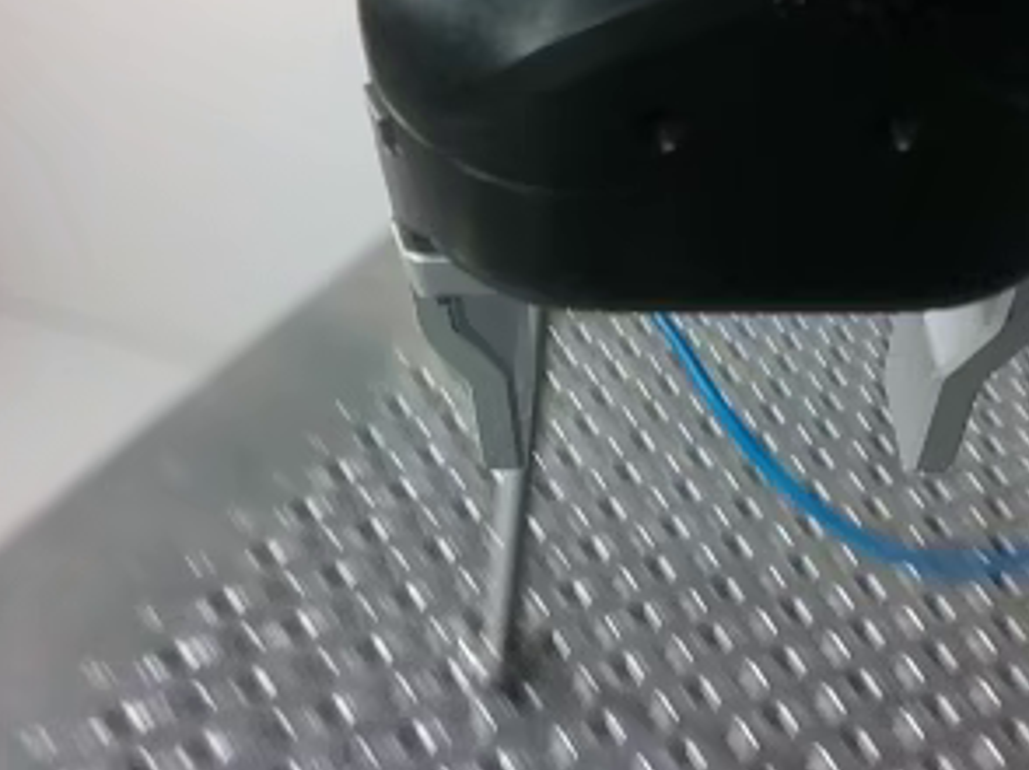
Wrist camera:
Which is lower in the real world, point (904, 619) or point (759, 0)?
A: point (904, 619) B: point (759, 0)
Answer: A
